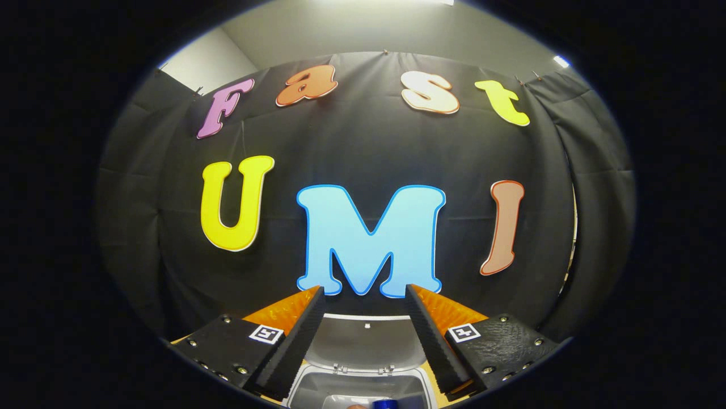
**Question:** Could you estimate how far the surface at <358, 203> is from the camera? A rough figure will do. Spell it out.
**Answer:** Thirty-eight centimetres

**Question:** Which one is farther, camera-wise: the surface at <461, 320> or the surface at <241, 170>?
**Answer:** The surface at <241, 170>

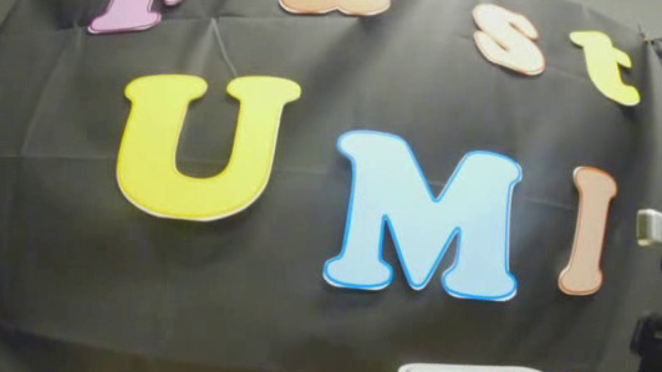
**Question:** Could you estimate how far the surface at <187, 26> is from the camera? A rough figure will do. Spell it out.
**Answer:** Eighty-two centimetres

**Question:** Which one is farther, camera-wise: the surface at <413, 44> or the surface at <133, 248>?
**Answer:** The surface at <413, 44>

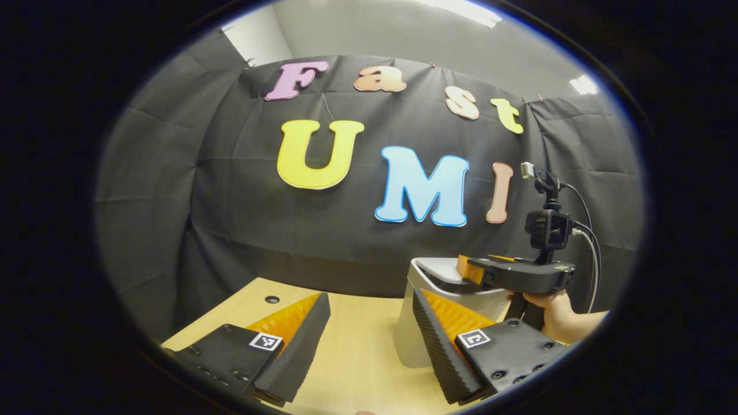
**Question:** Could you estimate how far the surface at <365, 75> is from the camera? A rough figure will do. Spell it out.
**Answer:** Sixty-nine centimetres

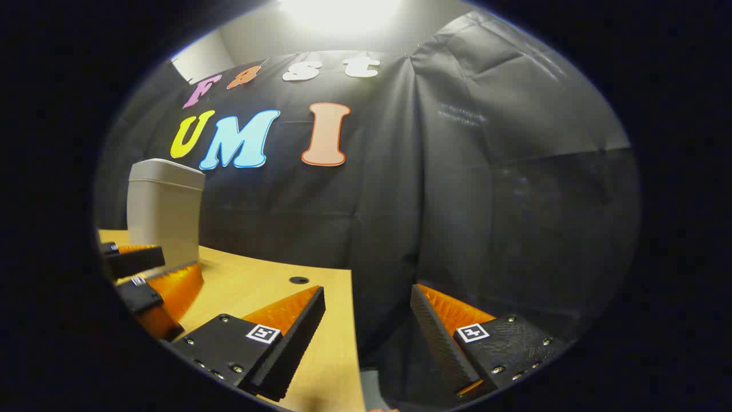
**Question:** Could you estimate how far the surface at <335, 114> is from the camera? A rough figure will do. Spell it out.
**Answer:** Fifty-nine centimetres

